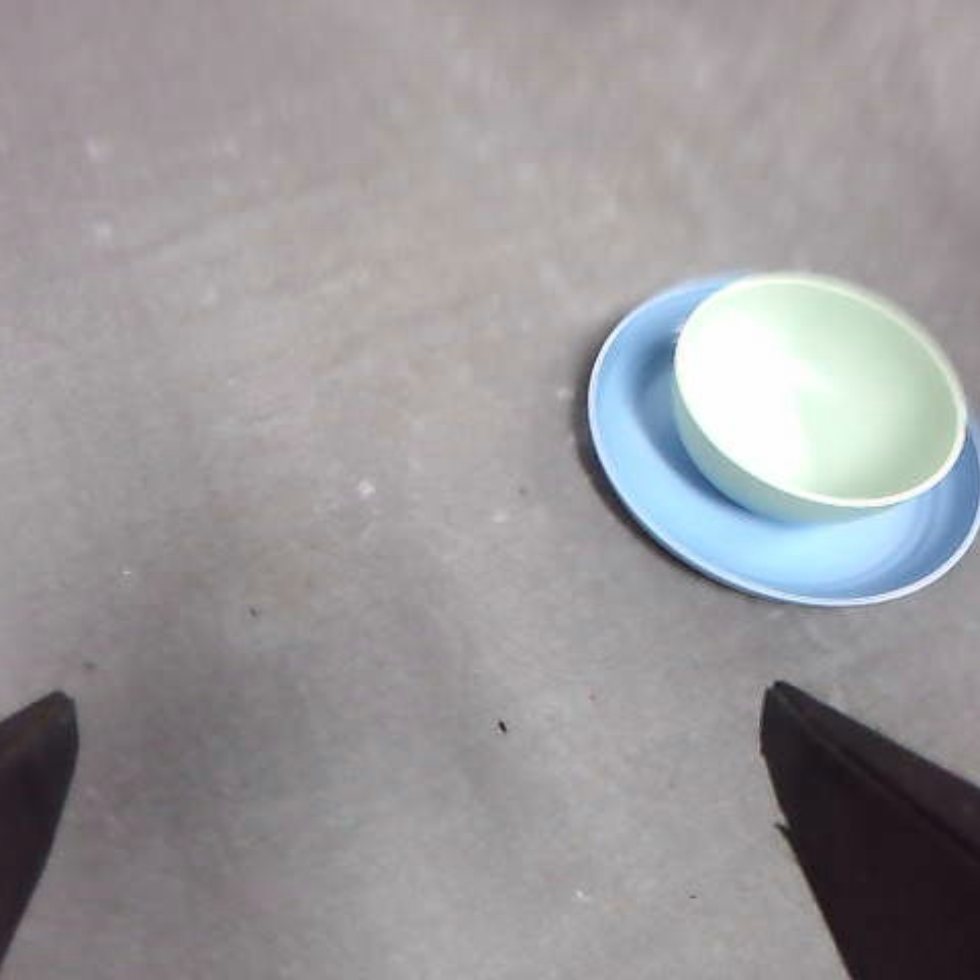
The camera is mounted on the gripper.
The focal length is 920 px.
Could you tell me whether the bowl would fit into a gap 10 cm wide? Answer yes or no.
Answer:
No.
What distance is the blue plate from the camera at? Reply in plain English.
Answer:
The depth at the blue plate is 45.3 cm.
